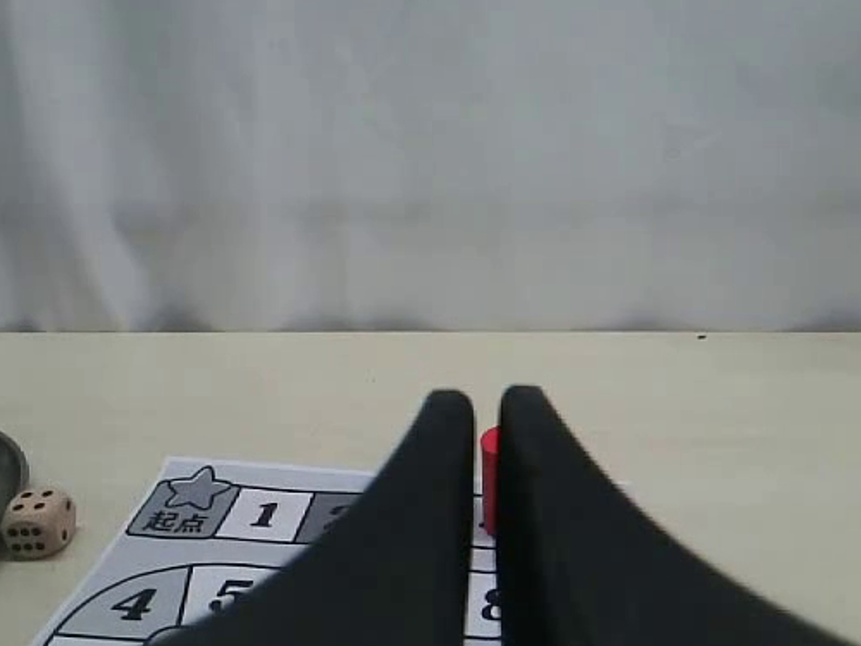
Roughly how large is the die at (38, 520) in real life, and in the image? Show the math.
Real span: about 3.8 cm
Opposite edges: (38, 488), (38, 559)
Apparent span = 559 - 488 = 71 px
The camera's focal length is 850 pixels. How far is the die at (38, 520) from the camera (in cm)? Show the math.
Distance from the camera = focal length * real span / apparent span = 850 * 3.8 / 71 = 45.5 cm
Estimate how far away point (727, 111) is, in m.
0.657
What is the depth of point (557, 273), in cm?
71.4
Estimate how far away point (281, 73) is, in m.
0.668
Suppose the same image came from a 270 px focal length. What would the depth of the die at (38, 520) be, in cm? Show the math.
Distance from the camera = focal length * real span / apparent span = 270 * 3.8 / 71 = 14.5 cm
